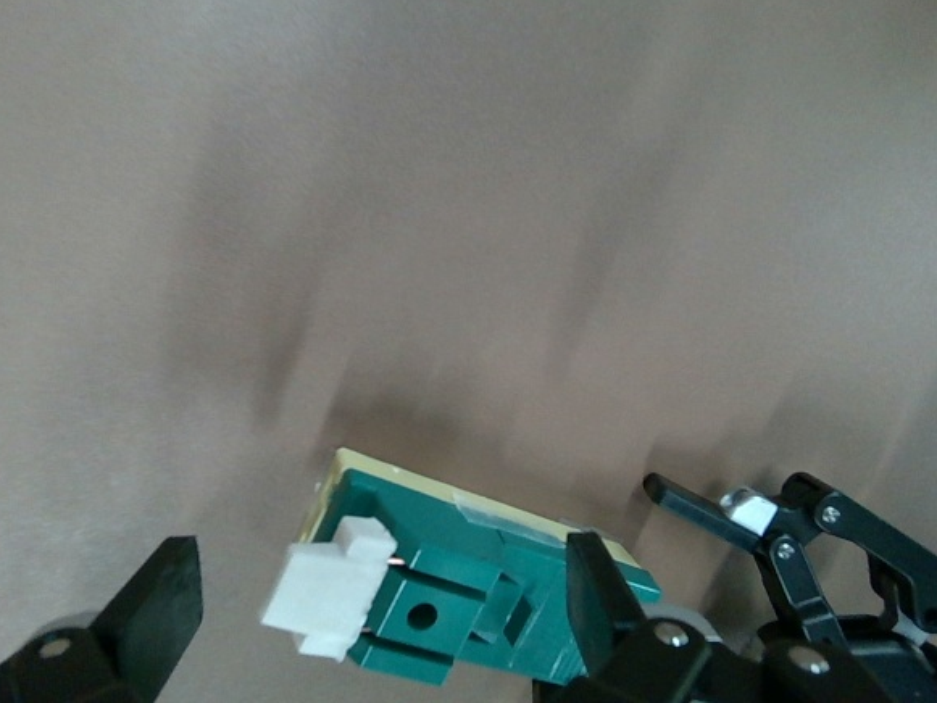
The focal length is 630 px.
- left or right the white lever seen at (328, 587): Left
